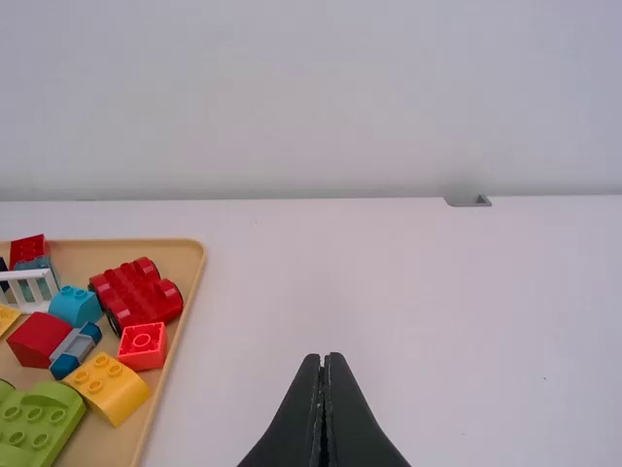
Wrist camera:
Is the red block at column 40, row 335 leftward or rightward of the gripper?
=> left
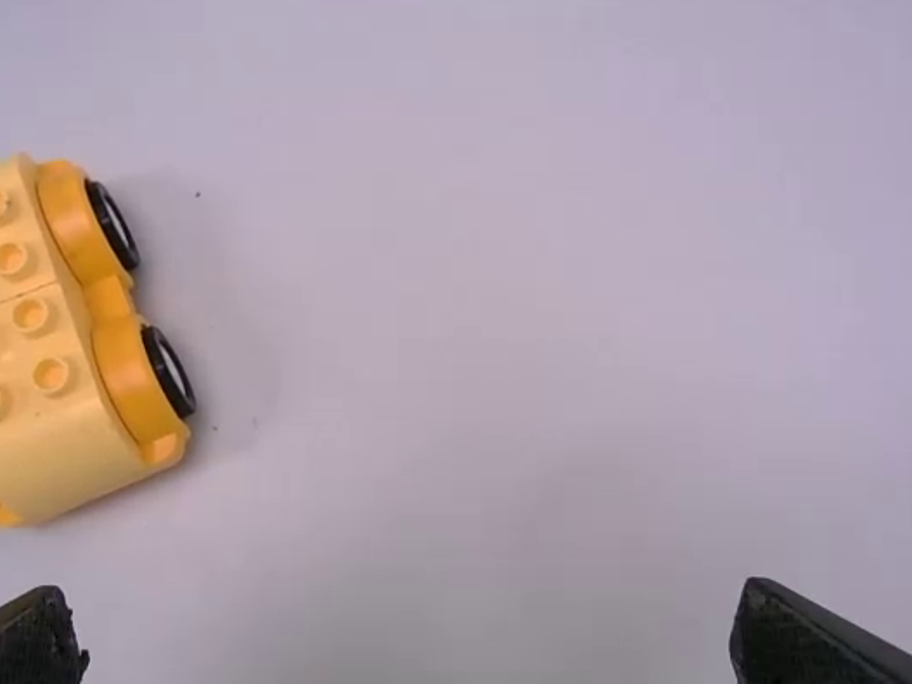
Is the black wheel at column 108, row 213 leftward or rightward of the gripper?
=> left
